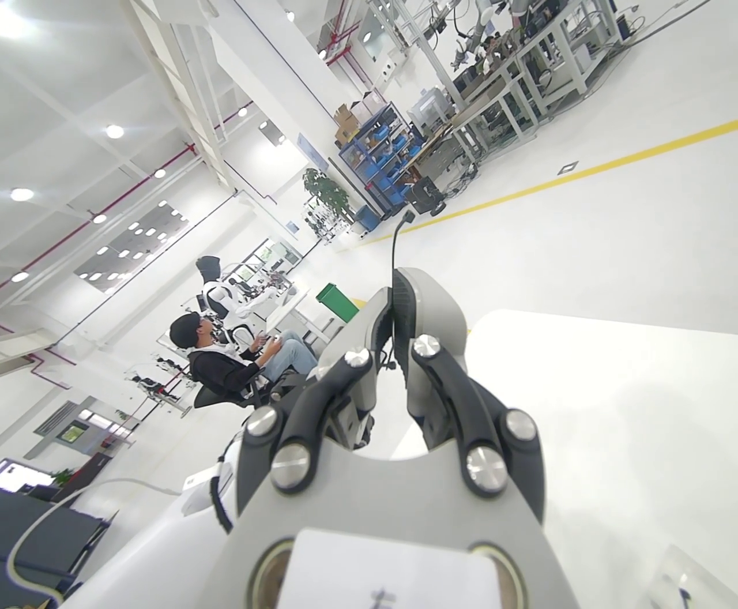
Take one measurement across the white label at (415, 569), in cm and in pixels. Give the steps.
Actual size ~ 3.7 cm
Opposite edges: (287, 569), (498, 569)
Size in pixels = 498 - 287 = 211 px
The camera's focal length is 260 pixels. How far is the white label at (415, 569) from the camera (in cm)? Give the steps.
Distance from the camera = focal length * actual size / size in pixels = 260 * 3.7 / 211 = 4.6 cm
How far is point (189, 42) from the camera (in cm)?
387.4
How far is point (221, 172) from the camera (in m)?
5.89
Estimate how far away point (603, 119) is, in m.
2.19
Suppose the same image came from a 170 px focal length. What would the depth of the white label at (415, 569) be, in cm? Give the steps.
Distance from the camera = focal length * actual size / size in pixels = 170 * 3.7 / 211 = 3.0 cm
